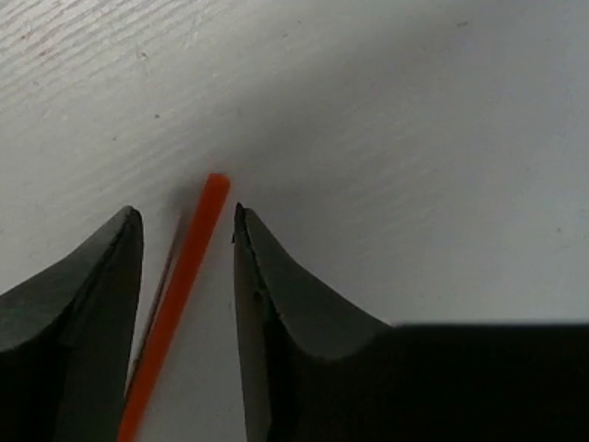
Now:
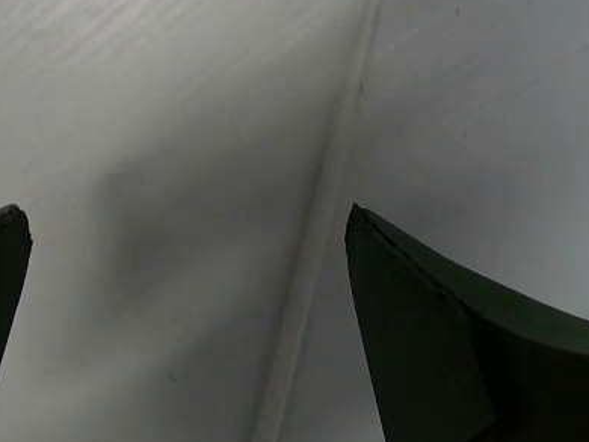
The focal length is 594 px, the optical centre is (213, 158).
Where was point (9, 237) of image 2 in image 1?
on the gripper
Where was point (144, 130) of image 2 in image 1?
out of view
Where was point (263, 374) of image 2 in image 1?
out of view
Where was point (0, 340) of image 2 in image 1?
on the gripper
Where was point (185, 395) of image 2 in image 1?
out of view
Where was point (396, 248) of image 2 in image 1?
on the gripper
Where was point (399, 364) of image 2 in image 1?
on the gripper
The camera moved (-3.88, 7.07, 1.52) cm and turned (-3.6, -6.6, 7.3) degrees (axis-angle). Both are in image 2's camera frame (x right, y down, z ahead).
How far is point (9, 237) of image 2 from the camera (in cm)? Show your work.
In image 1: it moves with the camera, so can't triangulate
Depth by eye ≈ 13.6 cm
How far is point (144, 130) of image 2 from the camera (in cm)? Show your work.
In image 1: out of view, so can't triangulate
Depth by eye ≈ 18.3 cm
